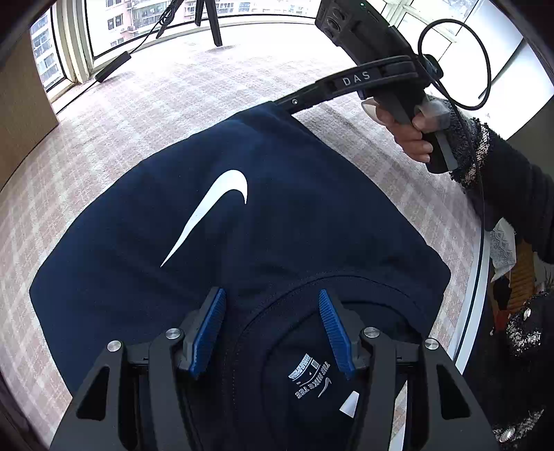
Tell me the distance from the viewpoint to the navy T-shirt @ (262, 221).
Estimated at 0.147 metres.

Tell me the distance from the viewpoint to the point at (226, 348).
Estimated at 0.114 metres.

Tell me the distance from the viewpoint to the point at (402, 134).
Estimated at 0.167 metres.

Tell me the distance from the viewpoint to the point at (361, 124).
Estimated at 0.245 metres.

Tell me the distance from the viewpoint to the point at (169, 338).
Estimated at 0.076 metres.

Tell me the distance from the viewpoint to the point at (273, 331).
Estimated at 0.122 metres.

